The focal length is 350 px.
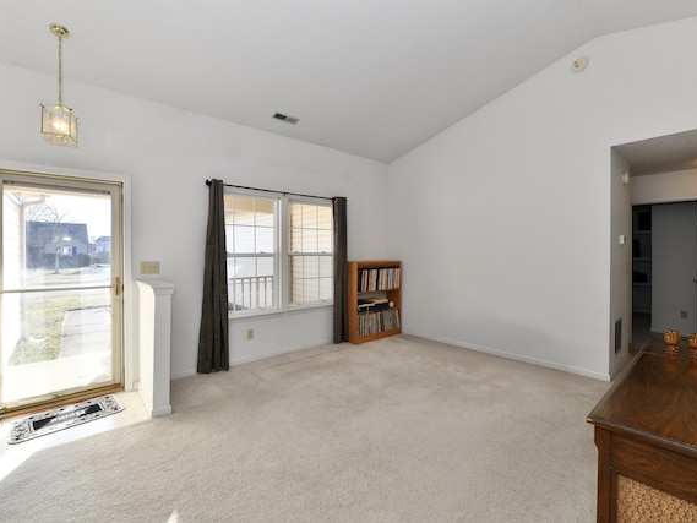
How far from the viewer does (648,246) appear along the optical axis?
20.8ft

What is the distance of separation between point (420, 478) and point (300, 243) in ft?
10.1

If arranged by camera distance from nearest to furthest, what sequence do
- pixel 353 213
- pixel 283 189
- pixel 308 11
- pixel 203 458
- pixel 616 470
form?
pixel 616 470, pixel 203 458, pixel 308 11, pixel 283 189, pixel 353 213

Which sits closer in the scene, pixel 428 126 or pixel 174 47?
pixel 174 47

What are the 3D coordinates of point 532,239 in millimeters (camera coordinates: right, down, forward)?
(1995, -240, 3808)

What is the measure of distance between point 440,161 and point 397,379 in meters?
2.85

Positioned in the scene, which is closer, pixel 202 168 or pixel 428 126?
pixel 202 168

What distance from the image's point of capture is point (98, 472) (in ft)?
6.36

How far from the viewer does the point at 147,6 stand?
7.43 ft

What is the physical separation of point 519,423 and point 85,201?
3820 millimetres

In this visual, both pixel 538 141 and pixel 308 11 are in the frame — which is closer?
pixel 308 11

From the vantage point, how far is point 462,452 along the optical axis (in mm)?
2114

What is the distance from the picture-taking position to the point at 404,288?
16.9 ft

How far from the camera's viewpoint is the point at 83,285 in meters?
2.96

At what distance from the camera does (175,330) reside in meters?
3.39

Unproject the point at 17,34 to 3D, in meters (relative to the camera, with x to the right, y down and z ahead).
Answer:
(-2.21, -1.51, 2.35)

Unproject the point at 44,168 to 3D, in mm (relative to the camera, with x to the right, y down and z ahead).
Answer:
(-2317, -711, 2687)

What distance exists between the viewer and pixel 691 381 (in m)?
1.47

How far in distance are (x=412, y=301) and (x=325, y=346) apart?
1422 mm

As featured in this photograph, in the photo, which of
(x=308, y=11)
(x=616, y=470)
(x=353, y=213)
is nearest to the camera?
(x=616, y=470)

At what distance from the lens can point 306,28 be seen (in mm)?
2651

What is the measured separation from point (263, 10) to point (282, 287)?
2.68 m

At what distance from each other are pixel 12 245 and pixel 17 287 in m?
0.32
